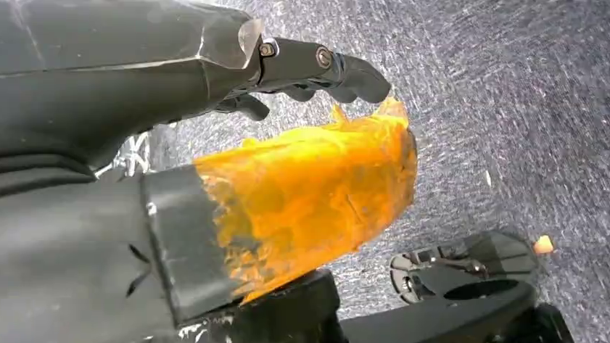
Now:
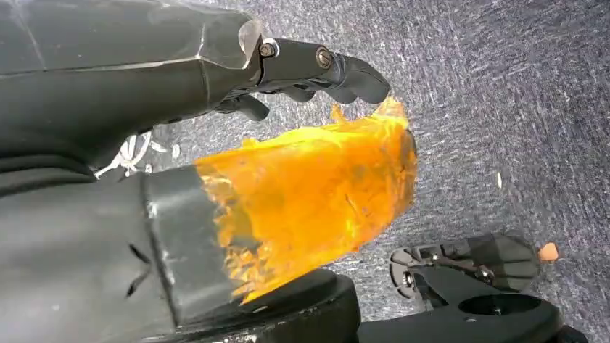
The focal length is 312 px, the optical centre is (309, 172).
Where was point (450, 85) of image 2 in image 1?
[431, 91]
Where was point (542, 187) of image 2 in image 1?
[529, 181]
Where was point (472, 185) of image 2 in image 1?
[463, 185]
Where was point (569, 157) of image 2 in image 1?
[552, 150]
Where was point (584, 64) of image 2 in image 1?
[554, 60]
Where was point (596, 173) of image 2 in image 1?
[579, 163]
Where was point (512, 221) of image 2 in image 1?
[505, 217]
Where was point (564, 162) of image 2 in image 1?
[547, 155]
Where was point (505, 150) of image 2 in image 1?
[490, 148]
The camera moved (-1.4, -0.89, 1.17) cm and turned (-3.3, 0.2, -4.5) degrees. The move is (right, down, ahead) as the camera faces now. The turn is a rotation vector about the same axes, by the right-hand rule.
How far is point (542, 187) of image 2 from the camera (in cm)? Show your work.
Same point in image 1: (529, 181)
Lens distortion: small
Without the rotation = (529, 181) rotated by (3.3, -0.2, 4.5) degrees = (526, 180)
Shift in x = 526 - 542 = -16 px
Pixels from centre = 526 - 309 = 217 px
Depth = (focal length * move right - pixels from centre * move ahead) / shift = (312 * (-1.4) - 217 * 1.17) / (-16) = (-436.8 - 253.89) / (-16) = -690.69 / (-16) = 43.2 cm
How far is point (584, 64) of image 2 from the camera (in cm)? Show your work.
Same point in image 1: (554, 60)
Lens distortion: small
Without the rotation = (554, 60) rotated by (3.3, -0.2, 4.5) degrees = (566, 60)
Shift in x = 566 - 584 = -18 px
Pixels from centre = 566 - 309 = 257 px
Depth = (focal length * move right - pixels from centre * move ahead) / shift = (312 * (-1.4) - 257 * 1.17) / (-18) = (-436.8 - 300.69) / (-18) = -737.49 / (-18) = 41.0 cm
